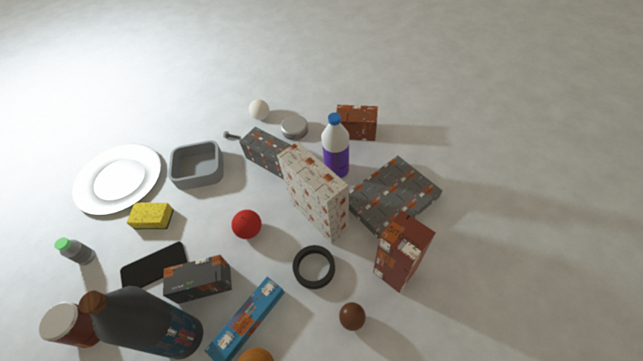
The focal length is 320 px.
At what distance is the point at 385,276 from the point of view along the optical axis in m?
0.717

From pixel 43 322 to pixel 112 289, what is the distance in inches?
5.92

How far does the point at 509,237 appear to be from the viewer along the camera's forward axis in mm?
782

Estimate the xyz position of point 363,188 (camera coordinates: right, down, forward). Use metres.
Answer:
(0.112, 0.022, 0.852)

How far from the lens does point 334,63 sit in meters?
1.220

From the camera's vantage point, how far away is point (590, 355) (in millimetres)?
633

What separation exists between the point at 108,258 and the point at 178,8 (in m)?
1.278

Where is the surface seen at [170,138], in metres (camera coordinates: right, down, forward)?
(-0.499, -0.139, 1.055)

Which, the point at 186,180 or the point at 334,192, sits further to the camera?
the point at 186,180

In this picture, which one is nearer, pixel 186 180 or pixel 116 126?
pixel 186 180

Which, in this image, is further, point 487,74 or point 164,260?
point 487,74

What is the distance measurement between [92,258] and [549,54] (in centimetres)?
160.1

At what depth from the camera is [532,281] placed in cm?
71.9

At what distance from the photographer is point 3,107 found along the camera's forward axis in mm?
1210

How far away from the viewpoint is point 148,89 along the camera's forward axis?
121.0cm

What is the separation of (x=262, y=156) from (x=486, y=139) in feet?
2.184

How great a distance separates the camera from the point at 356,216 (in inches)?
33.00

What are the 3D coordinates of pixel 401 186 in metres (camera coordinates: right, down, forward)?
(0.212, 0.016, 0.847)

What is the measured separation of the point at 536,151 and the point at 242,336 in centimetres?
92.0

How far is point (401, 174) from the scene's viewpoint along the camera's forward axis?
0.869 meters

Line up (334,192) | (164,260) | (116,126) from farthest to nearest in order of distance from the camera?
(116,126)
(164,260)
(334,192)

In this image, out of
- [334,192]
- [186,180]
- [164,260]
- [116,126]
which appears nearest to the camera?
[334,192]

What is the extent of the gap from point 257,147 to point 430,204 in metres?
0.496
